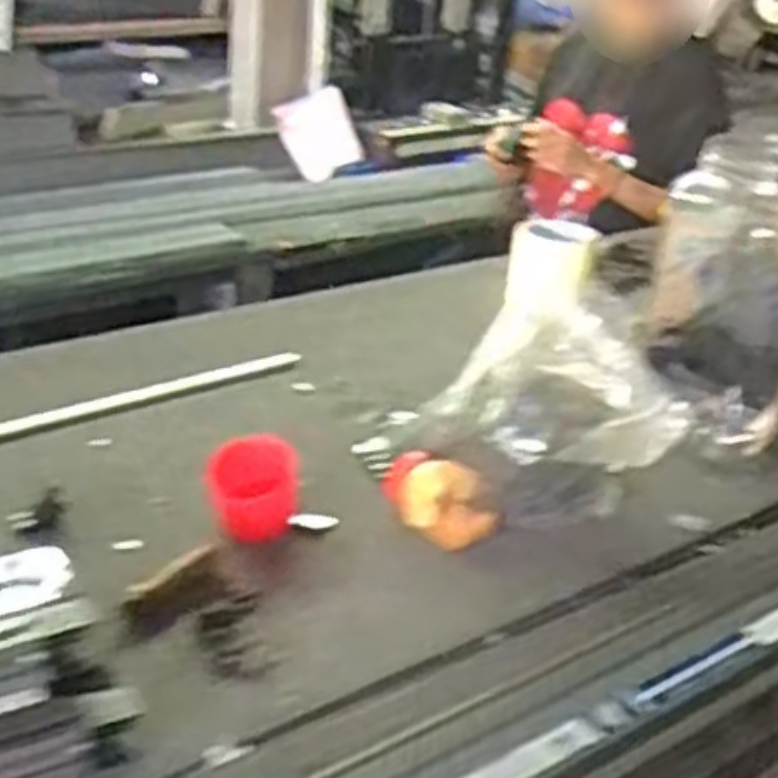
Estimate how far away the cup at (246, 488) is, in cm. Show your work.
Endpoints: (252, 433), (252, 544)
Actual size ≈ 8.7 cm
Apparent size = 544 - 433 = 111 px
Focal length ≈ 1120 px
Depth = focal length × actual size / apparent size = 1120 × 8.7 / 111 = 87.8 cm
